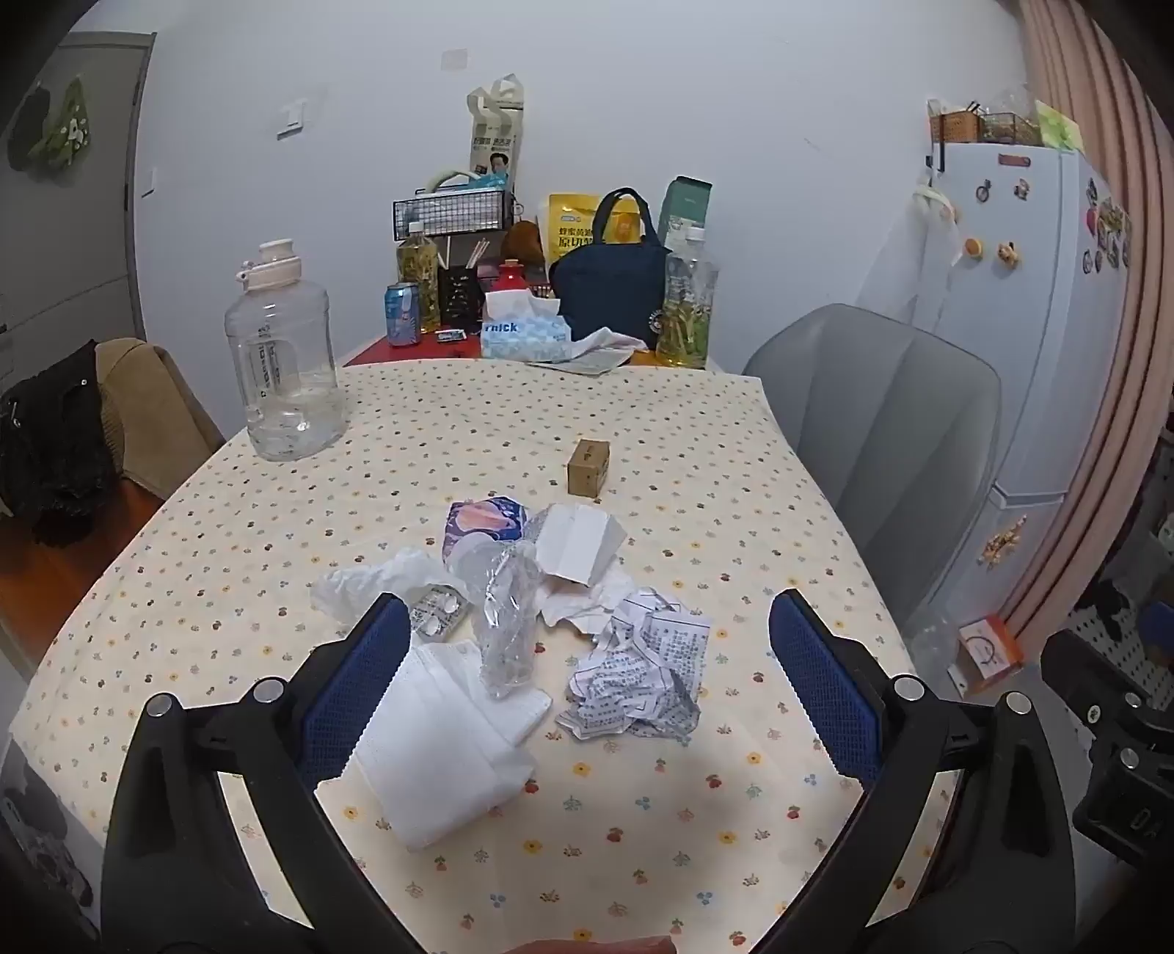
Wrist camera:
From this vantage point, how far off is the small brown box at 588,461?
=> about 0.378 m
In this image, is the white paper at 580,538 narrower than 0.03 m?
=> no
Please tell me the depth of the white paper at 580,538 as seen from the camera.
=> about 0.257 m
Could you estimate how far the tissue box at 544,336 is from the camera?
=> about 0.663 m
